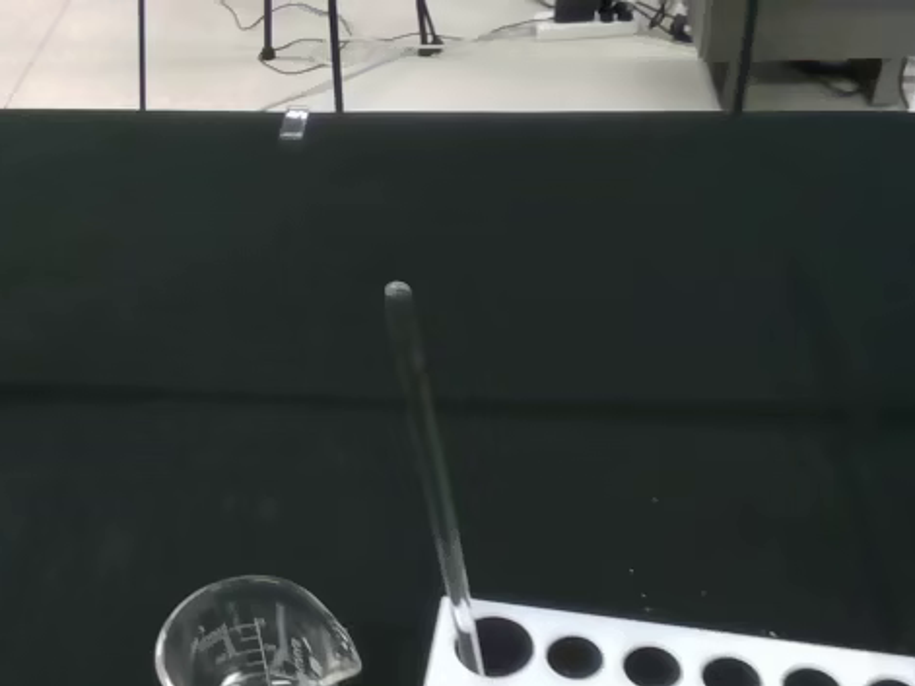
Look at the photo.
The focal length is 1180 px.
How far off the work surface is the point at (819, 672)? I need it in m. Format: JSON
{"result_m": 0.085}
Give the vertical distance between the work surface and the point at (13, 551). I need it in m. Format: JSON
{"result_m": 0.000}
